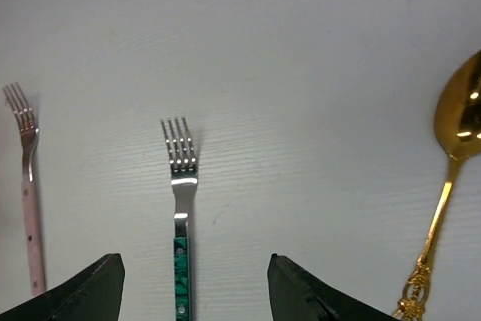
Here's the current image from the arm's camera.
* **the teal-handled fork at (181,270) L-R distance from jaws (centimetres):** left by 1.1
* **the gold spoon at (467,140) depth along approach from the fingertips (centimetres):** 11.1
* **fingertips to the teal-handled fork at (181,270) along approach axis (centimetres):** 9.0
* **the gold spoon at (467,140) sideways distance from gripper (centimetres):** right by 17.0
